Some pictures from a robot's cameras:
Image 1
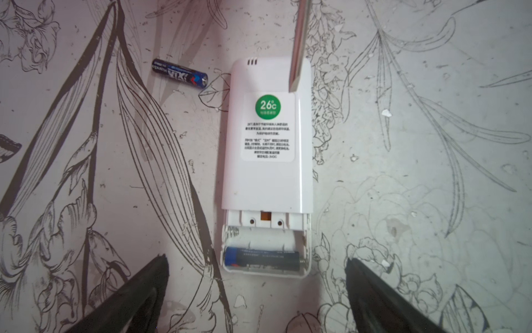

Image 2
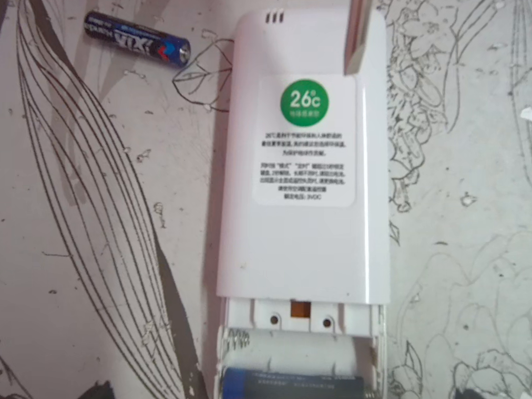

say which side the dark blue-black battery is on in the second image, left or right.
left
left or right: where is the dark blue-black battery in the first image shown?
left
